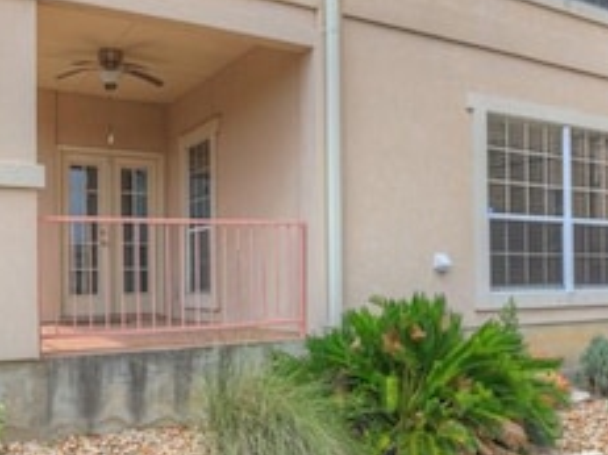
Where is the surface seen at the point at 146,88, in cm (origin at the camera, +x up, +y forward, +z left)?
(170, 996, 189)

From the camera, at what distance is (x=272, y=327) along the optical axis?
7278 millimetres

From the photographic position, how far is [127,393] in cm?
616

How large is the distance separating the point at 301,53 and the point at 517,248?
10.5 feet

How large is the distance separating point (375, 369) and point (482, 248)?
2919 mm

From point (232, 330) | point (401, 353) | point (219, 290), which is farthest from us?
point (219, 290)

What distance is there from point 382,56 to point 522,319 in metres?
3.20

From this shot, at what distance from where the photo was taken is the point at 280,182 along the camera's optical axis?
25.2ft

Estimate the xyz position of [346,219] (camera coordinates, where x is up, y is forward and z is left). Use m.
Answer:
(0.07, 7.22, -0.42)

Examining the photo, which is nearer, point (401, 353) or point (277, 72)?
point (401, 353)

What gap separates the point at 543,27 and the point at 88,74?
17.1 feet

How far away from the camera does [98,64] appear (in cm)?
852

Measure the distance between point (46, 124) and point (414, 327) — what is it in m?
6.14

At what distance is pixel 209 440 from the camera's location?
199 inches

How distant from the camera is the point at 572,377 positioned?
27.3 ft

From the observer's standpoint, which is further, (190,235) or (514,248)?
(190,235)

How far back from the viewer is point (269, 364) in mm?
6201

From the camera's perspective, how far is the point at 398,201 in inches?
297

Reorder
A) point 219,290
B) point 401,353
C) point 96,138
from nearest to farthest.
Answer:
point 401,353, point 219,290, point 96,138

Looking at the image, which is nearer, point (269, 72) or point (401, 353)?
point (401, 353)

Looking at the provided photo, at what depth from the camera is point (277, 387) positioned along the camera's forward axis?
17.1 feet

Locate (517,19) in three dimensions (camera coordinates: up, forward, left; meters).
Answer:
(2.31, 8.53, -2.41)

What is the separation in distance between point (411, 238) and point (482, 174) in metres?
1.17
